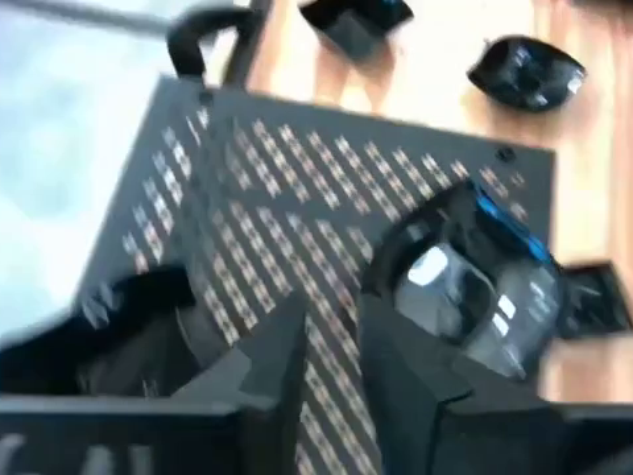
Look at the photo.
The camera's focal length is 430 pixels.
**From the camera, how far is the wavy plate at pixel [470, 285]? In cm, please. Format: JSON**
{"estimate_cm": 19.9}

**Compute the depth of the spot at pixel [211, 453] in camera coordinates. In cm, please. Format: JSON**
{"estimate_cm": 3.5}

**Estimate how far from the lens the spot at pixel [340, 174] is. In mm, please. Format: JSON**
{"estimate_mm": 229}

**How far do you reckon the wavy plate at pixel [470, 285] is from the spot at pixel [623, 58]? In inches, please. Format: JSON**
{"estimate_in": 16.1}

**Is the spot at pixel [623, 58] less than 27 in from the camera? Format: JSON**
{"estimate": true}

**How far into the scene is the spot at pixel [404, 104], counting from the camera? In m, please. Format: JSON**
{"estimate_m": 0.425}

